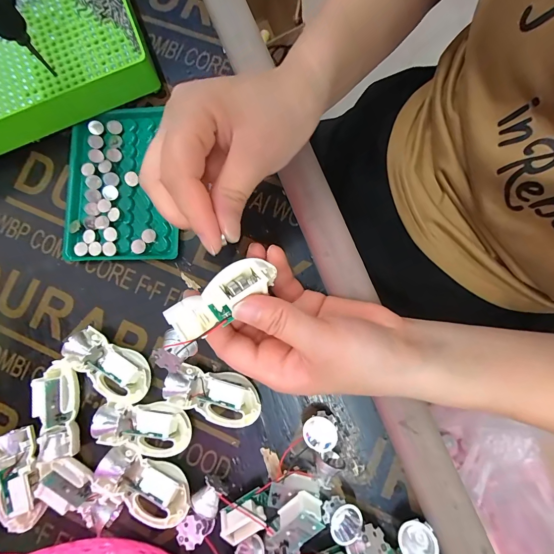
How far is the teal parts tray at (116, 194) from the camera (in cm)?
26.0
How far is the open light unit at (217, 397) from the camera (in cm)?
22.4
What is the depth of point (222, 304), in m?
0.167
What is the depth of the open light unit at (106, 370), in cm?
23.2
